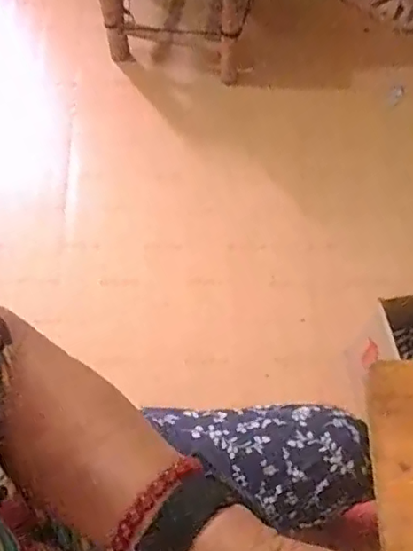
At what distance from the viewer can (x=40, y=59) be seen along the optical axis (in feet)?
4.573

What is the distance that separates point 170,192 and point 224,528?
3.471ft

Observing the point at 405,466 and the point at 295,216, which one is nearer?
the point at 405,466

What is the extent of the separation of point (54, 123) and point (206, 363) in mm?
656

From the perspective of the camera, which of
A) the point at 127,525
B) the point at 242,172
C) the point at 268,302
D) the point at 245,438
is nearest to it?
the point at 127,525

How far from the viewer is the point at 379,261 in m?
1.113

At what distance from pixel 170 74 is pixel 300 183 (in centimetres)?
40.1

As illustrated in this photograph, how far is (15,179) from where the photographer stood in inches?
50.04

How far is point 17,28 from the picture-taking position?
1.460m

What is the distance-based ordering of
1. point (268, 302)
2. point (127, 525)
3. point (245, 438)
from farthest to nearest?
point (268, 302) > point (245, 438) > point (127, 525)

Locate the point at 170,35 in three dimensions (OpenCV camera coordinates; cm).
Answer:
(-7.5, -50.1, 128.9)

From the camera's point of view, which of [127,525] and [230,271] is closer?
[127,525]

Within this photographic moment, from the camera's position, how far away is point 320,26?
1.346 meters

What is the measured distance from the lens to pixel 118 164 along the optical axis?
1301 millimetres

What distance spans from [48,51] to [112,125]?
239 mm

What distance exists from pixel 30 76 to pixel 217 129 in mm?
458

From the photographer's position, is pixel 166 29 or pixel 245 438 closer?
pixel 245 438

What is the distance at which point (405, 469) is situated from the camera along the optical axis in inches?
20.48

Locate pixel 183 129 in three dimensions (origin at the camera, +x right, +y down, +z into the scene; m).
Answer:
(-0.049, -0.319, 1.328)

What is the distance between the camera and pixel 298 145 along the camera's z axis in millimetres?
1237

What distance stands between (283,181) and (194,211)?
0.637 ft

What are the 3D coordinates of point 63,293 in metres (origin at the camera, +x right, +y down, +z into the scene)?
(-0.273, 0.037, 1.109)

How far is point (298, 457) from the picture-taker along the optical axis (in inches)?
20.16
